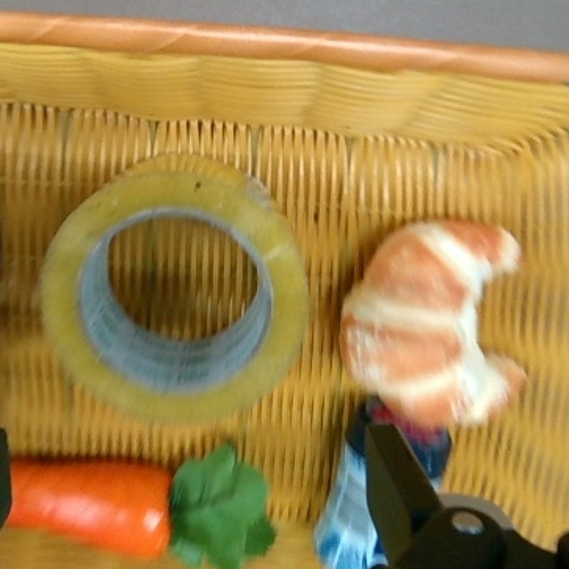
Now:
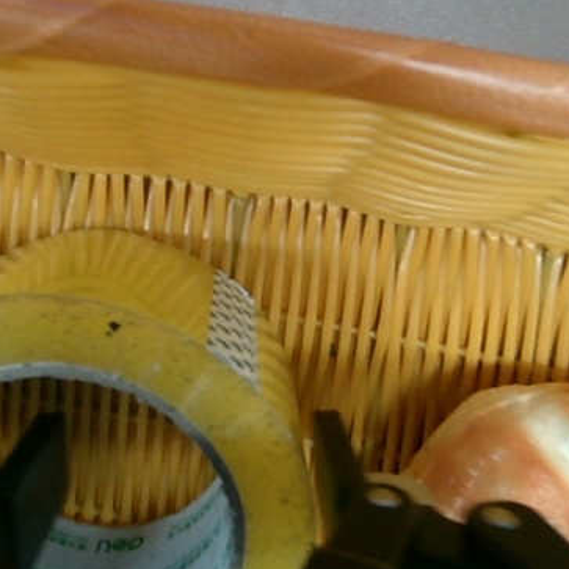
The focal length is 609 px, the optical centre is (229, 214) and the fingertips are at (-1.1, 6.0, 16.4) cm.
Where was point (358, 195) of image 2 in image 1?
[319, 119]
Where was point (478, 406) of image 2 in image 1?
[399, 233]
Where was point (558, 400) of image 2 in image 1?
[440, 224]
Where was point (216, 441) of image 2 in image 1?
[253, 244]
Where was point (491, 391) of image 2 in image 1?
[407, 226]
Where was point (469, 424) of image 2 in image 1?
[393, 242]
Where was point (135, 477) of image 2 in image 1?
[202, 310]
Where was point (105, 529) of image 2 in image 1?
[186, 341]
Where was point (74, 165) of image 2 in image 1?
[158, 116]
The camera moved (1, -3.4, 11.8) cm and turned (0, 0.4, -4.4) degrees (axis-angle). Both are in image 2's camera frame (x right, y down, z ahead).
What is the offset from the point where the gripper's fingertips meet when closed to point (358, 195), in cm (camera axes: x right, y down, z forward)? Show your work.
Match in image 1: (319, 119)
Lens distortion: small
With the camera's turn undone = (319, 119) rotated by (0, -0.4, 4.4) degrees = (322, 126)
Shift in y = 126 - 195 = -69 px
Pixels from centre = 126 - 214 = -88 px
Depth = (focal length * move down - pixels from centre * move ahead) / shift = (609 * (-3.4) - (-88) * 11.8) / (-69) = (-2070.6 - (-1038.4)) / (-69) = -1032.2 / (-69) = 15.0 cm
Right of the camera = (x - centre x) * depth / focal length = (358 - 229) * 15.0 / 609 = 3.2 cm
Down from the camera = (y - centre y) * depth / focal length = (195 - 214) * 15.0 / 609 = -0.5 cm
Offset = (right, down, depth) - fingertips = (3.2, -0.5, 15.0) - (-1.1, 6.0, 16.4) = (4.3, -6.5, -1.4) cm
Between the fingers? no
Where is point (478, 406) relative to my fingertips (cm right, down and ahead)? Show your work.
Match in image 1: (399, 233)
Lens distortion: small
With the camera's turn undone = (399, 233) rotated by (0, -0.4, 4.4) degrees = (392, 246)
Shift in y = 246 - 406 = -160 px
Pixels from centre = 246 - 214 = 32 px
Depth = (focal length * move down - pixels from centre * move ahead) / shift = (609 * (-3.4) - 32 * 11.8) / (-160) = (-2070.6 - 377.6) / (-160) = -2448.2 / (-160) = 15.3 cm
Right of the camera = (x - centre x) * depth / focal length = (478 - 229) * 15.3 / 609 = 6.3 cm
Down from the camera = (y - centre y) * depth / focal length = (406 - 214) * 15.3 / 609 = 4.8 cm
Offset = (right, down, depth) - fingertips = (6.3, 4.8, 15.3) - (-1.1, 6.0, 16.4) = (7.4, -1.2, -1.1) cm
Between the fingers? no
